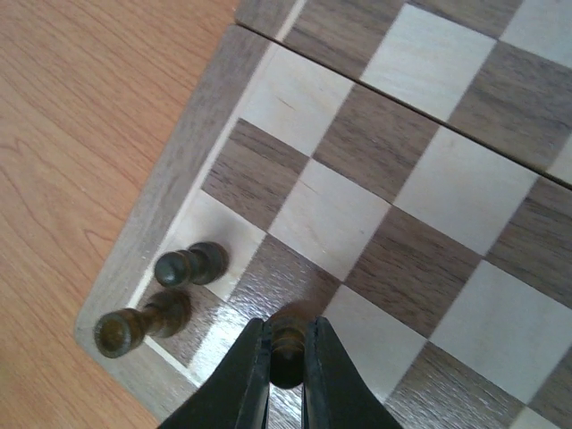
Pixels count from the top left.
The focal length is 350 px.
Need depth of the point at (241, 105) from the camera. A rough figure will do. Spell it out. Answer: thirteen centimetres
the depth at the point at (146, 412)? A rough figure will do. Spell it out. Answer: sixteen centimetres
What's the depth of the point at (110, 87) in this frame? A rough figure will do. Spell it out. Answer: seventeen centimetres
Measure the straight-line distance from the point at (371, 296) to the point at (110, 87). A rough figure will do. Spell it out. Answer: sixteen centimetres
Need to know the nearer one: the point at (296, 61) or the point at (524, 238). Answer: the point at (524, 238)
